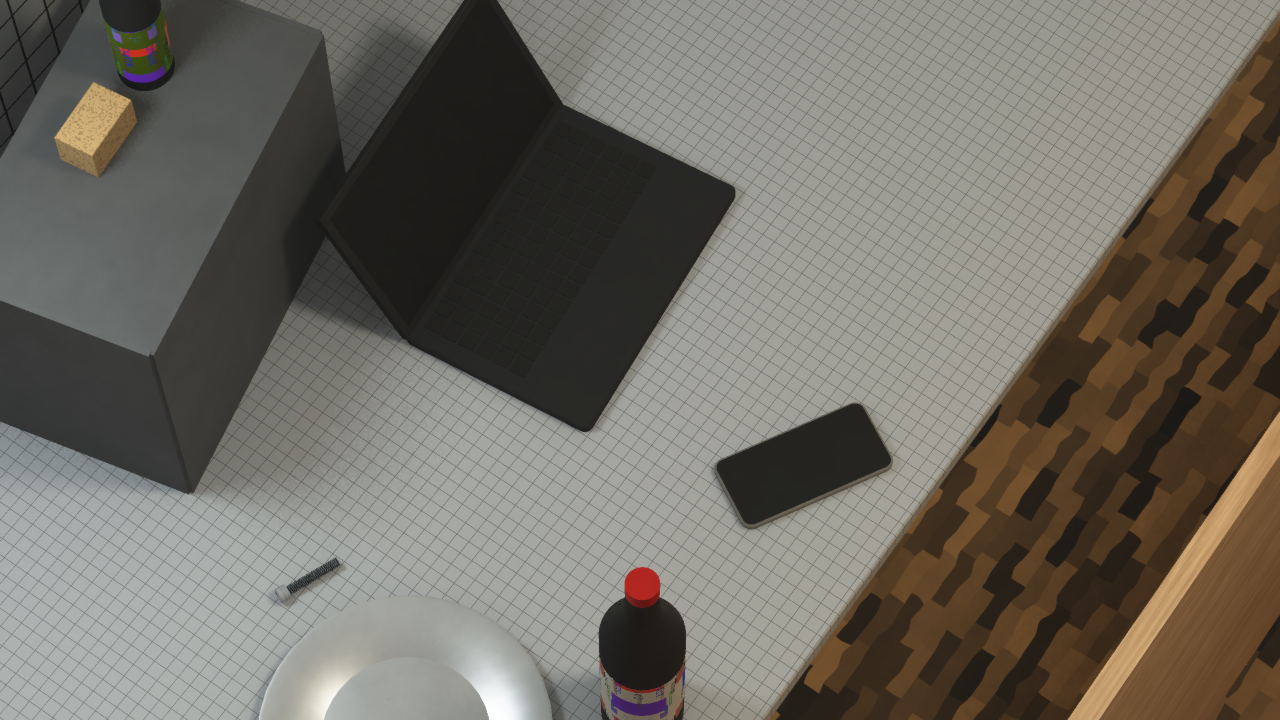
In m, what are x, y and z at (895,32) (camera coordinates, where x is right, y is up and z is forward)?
(0.258, 0.331, 3.460)

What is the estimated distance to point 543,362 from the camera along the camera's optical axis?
3.28m

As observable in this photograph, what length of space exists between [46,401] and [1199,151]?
1561 millimetres

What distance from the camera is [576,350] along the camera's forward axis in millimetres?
3288

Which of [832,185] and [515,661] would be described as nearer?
[515,661]

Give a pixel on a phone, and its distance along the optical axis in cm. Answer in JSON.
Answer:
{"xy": [803, 465], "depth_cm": 323.9}

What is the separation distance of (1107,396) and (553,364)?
3.021 feet

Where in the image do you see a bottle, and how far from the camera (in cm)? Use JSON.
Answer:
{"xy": [642, 654], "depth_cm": 293.9}

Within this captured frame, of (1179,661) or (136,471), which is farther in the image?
(136,471)

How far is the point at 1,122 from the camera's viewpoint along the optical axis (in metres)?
3.21

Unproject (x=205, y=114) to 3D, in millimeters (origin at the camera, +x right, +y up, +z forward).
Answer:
(-390, 221, 3079)

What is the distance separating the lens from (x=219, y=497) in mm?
3234

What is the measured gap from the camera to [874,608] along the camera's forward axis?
3843 millimetres

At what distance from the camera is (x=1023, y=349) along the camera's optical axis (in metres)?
3.30

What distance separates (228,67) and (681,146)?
1.687 feet

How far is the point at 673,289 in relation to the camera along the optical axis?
3.32 metres

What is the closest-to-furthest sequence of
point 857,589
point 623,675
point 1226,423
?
1. point 623,675
2. point 857,589
3. point 1226,423

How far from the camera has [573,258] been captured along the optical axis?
10.930ft

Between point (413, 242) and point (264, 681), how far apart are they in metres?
0.44
